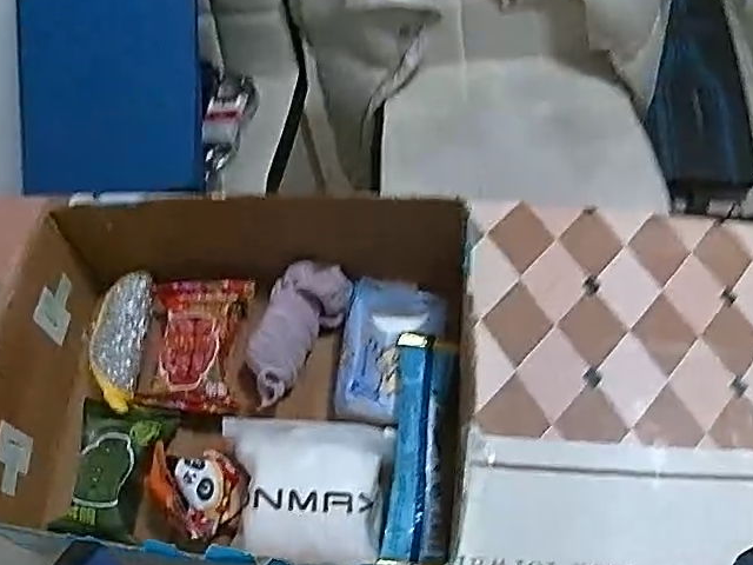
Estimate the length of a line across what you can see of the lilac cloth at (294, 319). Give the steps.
Physical size ≈ 10.1 cm
Opposite edges: (254, 374), (335, 266)
Size in pixels = sqrt((335 - 254)^2 + (374 - 266)^2) = 135 px
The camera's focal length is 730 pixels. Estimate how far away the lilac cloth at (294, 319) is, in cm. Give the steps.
Depth = focal length * physical size / size in pixels = 730 * 10.1 / 135 = 54.6 cm
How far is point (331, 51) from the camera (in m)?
1.12
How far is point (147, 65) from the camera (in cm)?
98.9
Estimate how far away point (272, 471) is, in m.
0.46
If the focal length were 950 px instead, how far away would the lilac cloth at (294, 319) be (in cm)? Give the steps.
Depth = focal length * physical size / size in pixels = 950 * 10.1 / 135 = 71.1 cm
